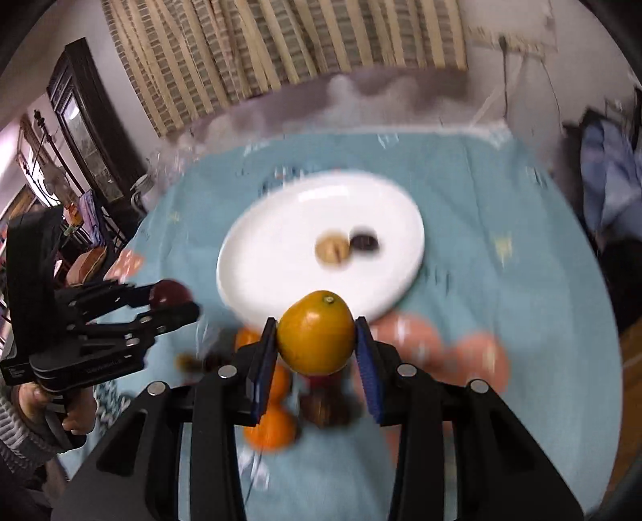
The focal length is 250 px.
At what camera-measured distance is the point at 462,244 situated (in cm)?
25.2

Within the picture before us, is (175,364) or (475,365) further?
(175,364)

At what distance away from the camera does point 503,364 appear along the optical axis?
16.1 cm

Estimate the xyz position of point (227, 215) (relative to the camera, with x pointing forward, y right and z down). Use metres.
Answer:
(0.423, -0.170, -0.081)

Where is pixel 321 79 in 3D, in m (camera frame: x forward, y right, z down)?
(0.791, 0.003, -0.716)

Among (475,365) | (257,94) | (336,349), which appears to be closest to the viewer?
(336,349)

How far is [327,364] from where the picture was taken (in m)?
0.103

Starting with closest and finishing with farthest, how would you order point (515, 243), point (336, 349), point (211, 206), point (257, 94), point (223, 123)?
point (336, 349) → point (515, 243) → point (211, 206) → point (257, 94) → point (223, 123)

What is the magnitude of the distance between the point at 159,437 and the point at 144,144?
1735mm

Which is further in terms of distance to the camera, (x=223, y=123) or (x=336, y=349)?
(x=223, y=123)

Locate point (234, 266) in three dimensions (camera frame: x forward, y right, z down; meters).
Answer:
(0.313, -0.114, 0.008)

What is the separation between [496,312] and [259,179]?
0.453 meters

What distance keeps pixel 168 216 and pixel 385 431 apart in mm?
580

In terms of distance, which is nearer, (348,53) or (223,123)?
(348,53)

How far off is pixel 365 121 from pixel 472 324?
3.163ft

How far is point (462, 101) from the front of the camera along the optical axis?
70.5cm

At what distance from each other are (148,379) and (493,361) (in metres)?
0.407

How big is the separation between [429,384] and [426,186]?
1.070 feet

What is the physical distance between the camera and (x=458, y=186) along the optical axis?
31.1cm

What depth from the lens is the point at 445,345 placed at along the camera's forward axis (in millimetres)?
195

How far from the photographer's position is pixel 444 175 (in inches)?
13.20

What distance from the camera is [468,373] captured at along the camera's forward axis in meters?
0.171

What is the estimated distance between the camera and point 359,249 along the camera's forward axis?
0.274m
